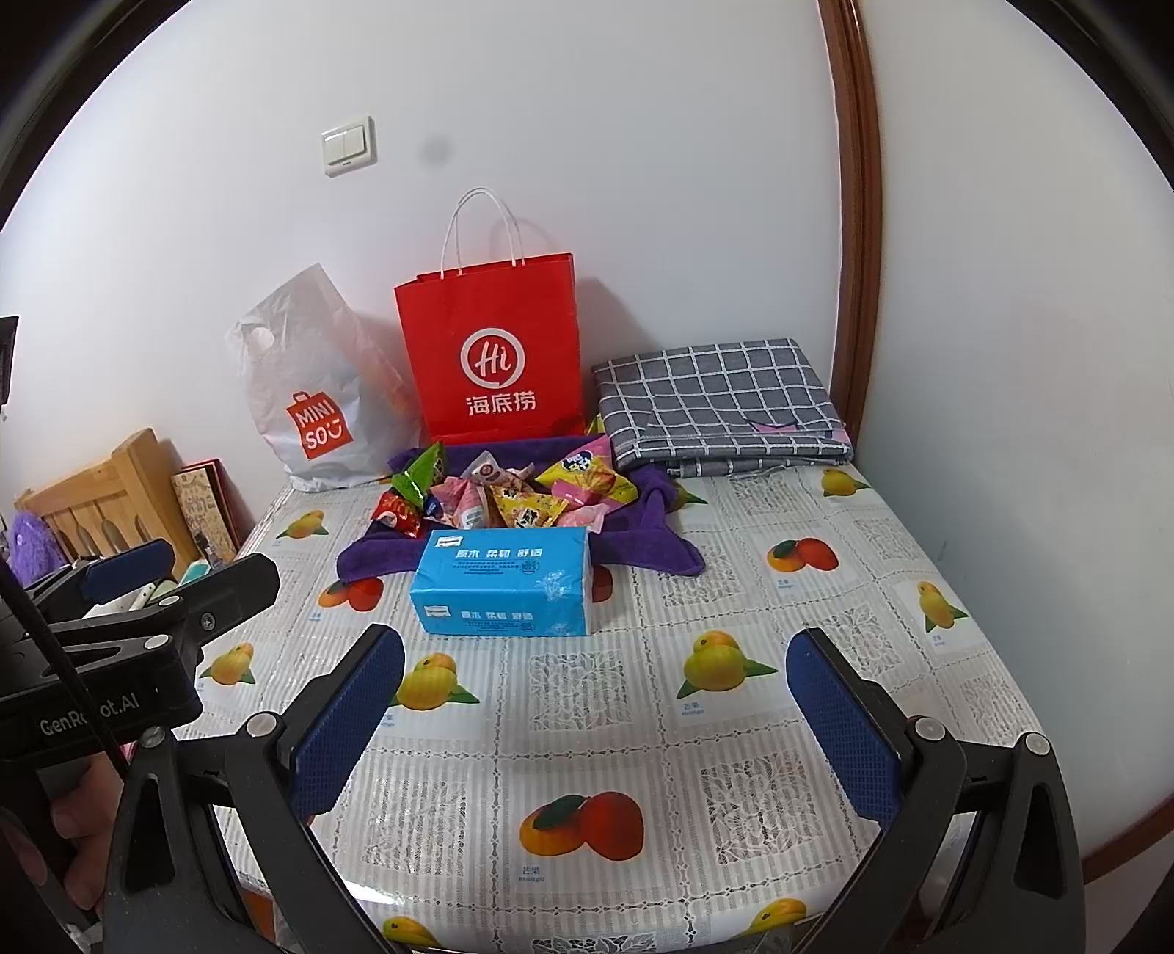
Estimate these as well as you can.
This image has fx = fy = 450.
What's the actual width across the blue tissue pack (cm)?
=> 9.8 cm
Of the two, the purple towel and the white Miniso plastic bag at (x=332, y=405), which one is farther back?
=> The white Miniso plastic bag
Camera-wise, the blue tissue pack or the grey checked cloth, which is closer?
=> The blue tissue pack
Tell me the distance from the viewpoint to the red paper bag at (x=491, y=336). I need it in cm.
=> 53.7 cm
